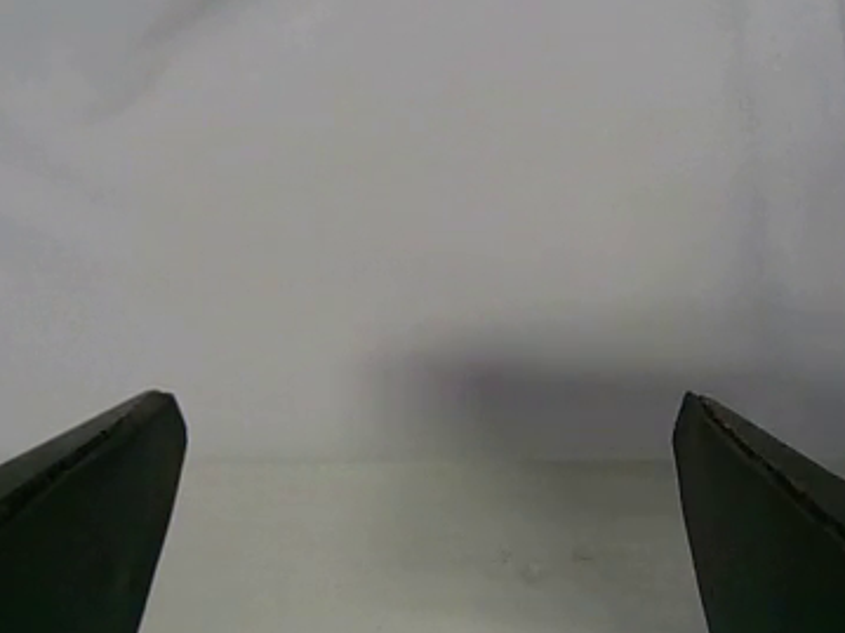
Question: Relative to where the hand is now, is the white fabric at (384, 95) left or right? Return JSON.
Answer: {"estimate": "left"}

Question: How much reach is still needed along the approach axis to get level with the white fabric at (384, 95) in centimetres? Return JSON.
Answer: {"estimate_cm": 7.4}

